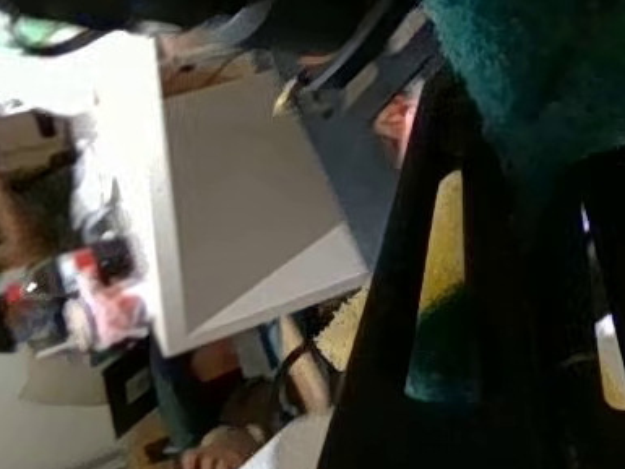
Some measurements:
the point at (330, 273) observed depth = 1.835 m
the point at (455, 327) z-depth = 0.095 m
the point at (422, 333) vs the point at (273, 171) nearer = The point at (422, 333)
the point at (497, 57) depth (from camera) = 0.102 m
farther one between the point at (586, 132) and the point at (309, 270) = The point at (309, 270)
